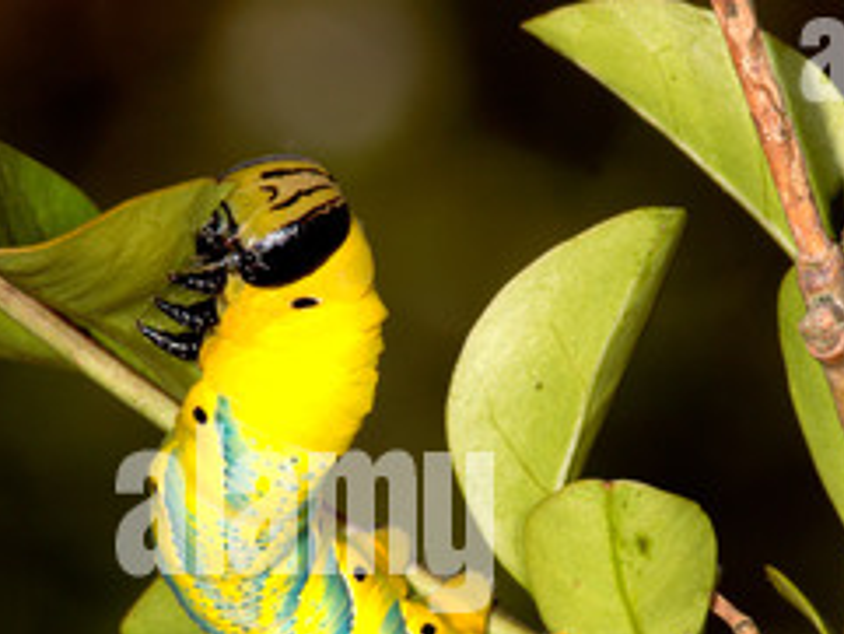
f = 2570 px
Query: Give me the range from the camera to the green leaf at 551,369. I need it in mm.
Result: 282 millimeters.
